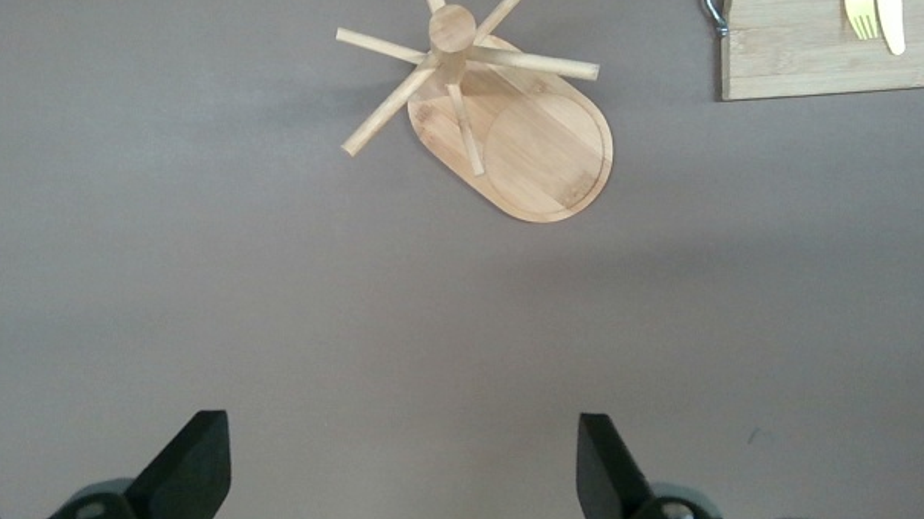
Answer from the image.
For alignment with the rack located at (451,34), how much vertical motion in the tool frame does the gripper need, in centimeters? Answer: up 14.7 cm
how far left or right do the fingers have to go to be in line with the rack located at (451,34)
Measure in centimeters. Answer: right 1.6 cm
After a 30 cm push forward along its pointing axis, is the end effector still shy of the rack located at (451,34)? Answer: no
